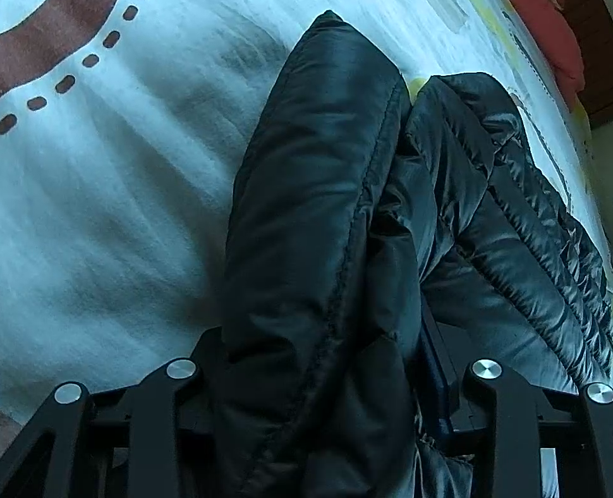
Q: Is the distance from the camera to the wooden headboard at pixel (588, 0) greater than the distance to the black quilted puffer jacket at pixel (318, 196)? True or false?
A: True.
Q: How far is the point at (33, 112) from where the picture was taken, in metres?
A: 0.077 m.
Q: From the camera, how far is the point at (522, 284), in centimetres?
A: 15.8 cm.
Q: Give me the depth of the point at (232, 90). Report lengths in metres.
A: 0.125 m.
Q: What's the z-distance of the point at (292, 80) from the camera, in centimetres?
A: 11.8 cm.
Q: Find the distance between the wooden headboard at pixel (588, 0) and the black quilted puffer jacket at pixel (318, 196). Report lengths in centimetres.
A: 184.1 cm.
